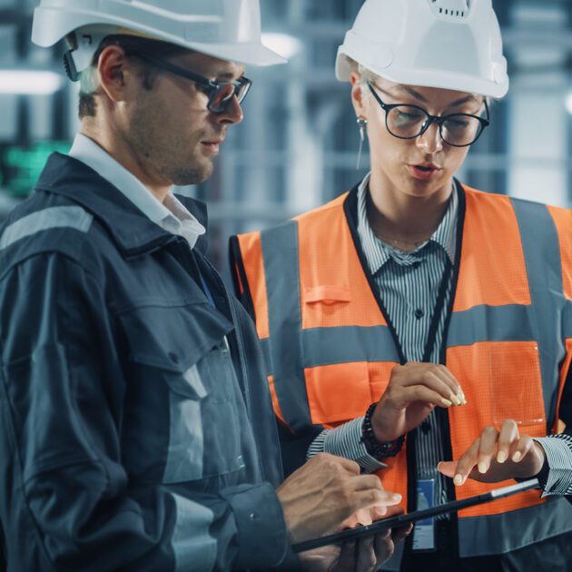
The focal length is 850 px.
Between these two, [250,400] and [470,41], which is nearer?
[250,400]

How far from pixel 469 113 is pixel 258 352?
82cm

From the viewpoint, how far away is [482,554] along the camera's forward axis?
1.98m

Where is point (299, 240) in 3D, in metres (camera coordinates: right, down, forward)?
(0.03, -0.12, 2.24)

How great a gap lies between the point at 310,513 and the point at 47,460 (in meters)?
0.48

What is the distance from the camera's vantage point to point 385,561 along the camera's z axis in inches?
71.3

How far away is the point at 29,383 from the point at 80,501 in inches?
7.2

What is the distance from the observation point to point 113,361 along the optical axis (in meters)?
1.27

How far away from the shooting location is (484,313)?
80.8 inches

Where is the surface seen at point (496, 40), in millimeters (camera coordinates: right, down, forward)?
(539, -629, 2180)

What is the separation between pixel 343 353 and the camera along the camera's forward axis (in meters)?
2.07

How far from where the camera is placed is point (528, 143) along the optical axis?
10180 mm

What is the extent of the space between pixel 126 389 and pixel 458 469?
771 mm

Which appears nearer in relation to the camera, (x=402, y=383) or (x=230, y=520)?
(x=230, y=520)

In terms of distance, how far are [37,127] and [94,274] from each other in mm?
9335

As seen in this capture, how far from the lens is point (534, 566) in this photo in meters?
2.00

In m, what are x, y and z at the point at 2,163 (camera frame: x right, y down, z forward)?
(-2.70, -1.16, 8.09)

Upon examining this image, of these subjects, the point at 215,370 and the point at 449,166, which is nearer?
the point at 215,370

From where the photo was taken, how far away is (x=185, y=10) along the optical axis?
4.89 ft

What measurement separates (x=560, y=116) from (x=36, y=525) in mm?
10010

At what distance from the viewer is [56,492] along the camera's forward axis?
1.20 meters

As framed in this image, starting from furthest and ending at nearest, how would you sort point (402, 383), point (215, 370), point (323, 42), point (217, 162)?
point (323, 42) > point (217, 162) > point (402, 383) > point (215, 370)

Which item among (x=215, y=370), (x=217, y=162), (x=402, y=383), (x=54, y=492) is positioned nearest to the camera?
(x=54, y=492)
